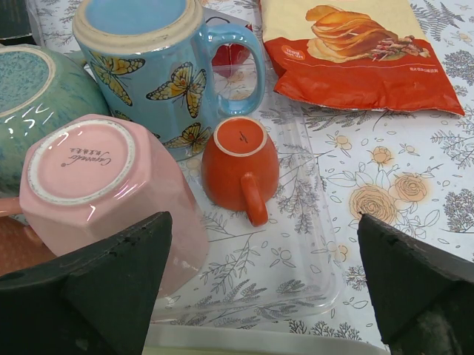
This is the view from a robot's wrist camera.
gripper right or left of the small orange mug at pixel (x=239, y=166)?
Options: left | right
right
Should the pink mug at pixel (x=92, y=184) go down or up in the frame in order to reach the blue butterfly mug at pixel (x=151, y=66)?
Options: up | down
up
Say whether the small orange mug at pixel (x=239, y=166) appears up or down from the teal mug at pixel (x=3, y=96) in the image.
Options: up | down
down
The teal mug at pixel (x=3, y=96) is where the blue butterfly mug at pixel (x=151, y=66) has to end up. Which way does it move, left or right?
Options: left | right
left
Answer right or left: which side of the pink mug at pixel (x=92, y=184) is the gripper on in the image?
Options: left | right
right
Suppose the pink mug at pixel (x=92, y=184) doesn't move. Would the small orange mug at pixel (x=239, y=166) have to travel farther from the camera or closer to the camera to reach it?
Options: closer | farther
closer
